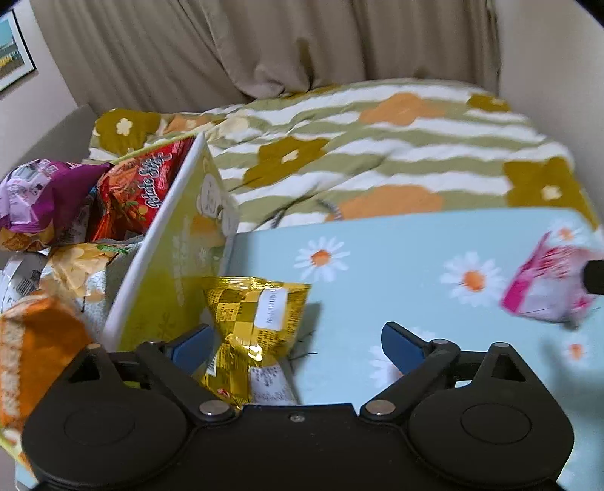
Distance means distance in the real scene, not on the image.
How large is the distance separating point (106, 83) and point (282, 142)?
3.788 feet

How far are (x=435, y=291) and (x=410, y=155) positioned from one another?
0.53 m

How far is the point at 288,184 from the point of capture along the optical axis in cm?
62.7

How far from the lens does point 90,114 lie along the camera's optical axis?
3.519 feet

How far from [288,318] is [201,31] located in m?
1.29

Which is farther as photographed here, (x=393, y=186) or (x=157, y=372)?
(x=393, y=186)

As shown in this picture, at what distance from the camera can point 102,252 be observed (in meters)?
0.18

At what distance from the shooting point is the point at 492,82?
85.9 centimetres

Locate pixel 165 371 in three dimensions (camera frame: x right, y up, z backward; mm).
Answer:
(-41, -34, -76)

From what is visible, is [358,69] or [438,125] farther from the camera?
[358,69]

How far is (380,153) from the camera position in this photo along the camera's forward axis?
0.63 meters

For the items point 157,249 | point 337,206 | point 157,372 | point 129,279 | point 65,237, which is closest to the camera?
point 157,372

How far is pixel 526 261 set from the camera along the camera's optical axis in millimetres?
200

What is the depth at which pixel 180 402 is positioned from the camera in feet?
0.20

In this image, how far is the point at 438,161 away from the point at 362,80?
0.76 m

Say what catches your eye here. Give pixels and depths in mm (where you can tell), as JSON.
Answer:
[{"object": "purple bag", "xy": [42, 193]}, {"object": "gold snack packet", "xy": [251, 321], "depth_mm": 186}, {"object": "pink snack packet", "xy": [547, 280]}, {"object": "yellow-green storage box", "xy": [170, 257], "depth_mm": 175}, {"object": "red potato-stick bag", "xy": [140, 189], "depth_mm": 190}, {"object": "daisy-print tabletop", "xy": [396, 264], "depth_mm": 239}]

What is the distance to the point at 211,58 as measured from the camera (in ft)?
3.23

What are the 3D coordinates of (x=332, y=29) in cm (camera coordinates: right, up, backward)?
(14.5, 95.9, -85.6)
